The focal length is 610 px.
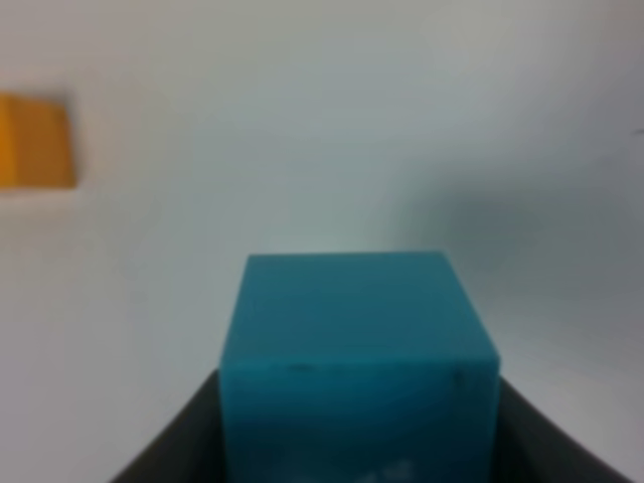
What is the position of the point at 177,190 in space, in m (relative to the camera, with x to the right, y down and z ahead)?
(-0.066, -0.023, 0.276)

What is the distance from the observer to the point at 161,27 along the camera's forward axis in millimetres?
278

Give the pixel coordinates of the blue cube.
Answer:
(357, 333)

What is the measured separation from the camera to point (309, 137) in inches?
10.36

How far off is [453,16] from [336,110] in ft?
0.20

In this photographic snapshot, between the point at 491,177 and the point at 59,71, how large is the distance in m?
0.20

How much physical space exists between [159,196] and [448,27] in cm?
14.4

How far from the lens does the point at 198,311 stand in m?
0.27

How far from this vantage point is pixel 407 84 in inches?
10.02

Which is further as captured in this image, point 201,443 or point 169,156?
point 169,156

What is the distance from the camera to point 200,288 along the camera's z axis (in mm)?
274

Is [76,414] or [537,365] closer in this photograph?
[537,365]

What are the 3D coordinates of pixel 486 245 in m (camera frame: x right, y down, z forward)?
(0.066, 0.001, 0.248)

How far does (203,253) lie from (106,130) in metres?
0.07

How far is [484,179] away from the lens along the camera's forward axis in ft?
0.81

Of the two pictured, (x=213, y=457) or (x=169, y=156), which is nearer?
(x=213, y=457)

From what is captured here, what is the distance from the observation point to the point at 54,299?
0.29 meters

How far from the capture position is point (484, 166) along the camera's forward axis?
0.25 metres

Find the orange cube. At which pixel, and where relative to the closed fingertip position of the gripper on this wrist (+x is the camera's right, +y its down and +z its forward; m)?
[35, 141], offset (-0.127, -0.073, 0.147)
